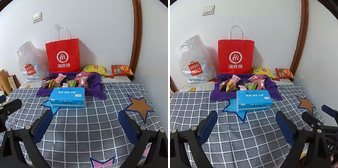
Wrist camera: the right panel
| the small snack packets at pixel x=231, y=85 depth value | 39 cm. |
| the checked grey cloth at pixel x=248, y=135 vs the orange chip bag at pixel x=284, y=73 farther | The orange chip bag. |
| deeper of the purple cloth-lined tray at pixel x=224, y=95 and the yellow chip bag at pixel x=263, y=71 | The yellow chip bag. |
